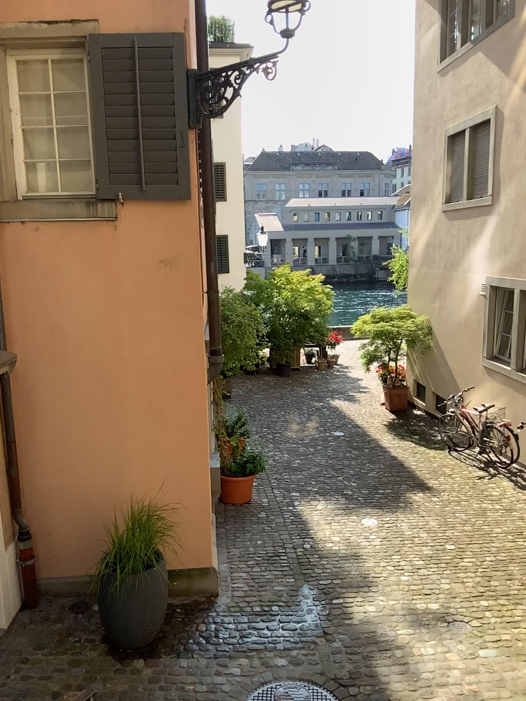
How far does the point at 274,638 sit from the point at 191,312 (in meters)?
2.73

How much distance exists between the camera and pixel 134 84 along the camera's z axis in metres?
4.55

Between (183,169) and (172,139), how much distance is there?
0.24 metres

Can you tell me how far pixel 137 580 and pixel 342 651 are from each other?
1.67 metres

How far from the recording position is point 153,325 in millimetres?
4910

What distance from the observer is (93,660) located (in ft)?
14.7

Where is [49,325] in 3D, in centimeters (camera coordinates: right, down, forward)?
(-180, -19, 489)

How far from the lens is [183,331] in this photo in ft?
16.1

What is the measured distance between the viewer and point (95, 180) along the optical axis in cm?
470

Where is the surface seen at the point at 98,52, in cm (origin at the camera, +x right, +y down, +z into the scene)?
(-128, -229, 451)

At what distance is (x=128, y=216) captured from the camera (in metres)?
4.77

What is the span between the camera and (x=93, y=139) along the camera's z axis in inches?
182

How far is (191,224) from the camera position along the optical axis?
15.6 feet

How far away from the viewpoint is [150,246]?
4.80 metres

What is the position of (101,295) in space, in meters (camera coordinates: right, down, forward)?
(-1.35, -0.44, 4.86)
